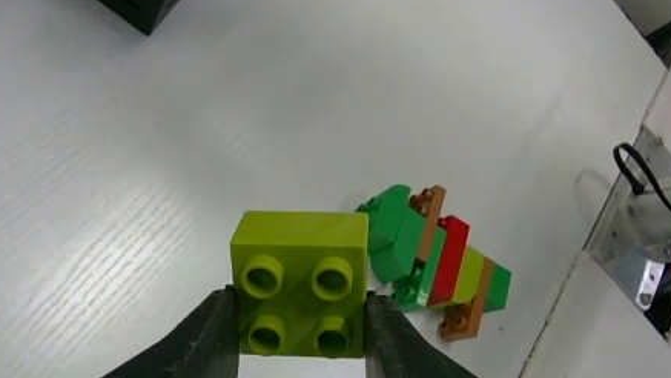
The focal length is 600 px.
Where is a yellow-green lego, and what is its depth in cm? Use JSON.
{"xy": [298, 261], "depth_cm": 13.7}
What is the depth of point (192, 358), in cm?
9.9
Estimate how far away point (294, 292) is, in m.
0.141
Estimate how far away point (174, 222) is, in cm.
37.9
